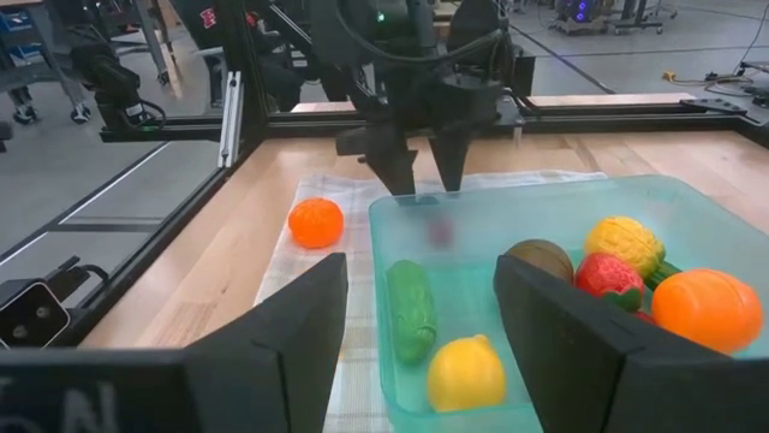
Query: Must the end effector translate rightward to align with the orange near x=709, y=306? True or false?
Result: true
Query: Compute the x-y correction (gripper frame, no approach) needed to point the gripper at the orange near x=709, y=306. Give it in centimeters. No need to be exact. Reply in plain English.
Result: The alignment correction needed for the orange near x=709, y=306 in the end effector's frame is 18 cm to the right and 8 cm down.
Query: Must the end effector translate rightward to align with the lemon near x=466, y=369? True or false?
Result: true
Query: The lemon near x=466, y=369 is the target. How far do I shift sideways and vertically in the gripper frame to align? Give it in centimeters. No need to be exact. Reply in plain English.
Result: Aligning the claw with the lemon near x=466, y=369 in the gripper's own frame takes 3 cm to the right and 10 cm down.
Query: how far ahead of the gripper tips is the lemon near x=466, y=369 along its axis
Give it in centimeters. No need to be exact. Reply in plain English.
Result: Counting only the direction the gripper points, the lemon near x=466, y=369 is ahead of the jaw tips by 7 cm.
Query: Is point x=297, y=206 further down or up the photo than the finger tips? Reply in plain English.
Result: In the photo, point x=297, y=206 appears further up.
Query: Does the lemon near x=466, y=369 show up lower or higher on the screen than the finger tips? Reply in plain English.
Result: The lemon near x=466, y=369 is lower in the shot.
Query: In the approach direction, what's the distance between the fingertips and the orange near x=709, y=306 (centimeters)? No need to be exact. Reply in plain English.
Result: Only counting the approach direction, the orange near x=709, y=306 is forward of the fingertip plane by 10 cm.
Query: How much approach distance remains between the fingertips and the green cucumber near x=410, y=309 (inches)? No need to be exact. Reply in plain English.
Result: Looking down the gripper's axis, the fingertips are behind the green cucumber near x=410, y=309 by 5 in.
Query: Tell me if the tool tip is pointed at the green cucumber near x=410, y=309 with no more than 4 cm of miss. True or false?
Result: false
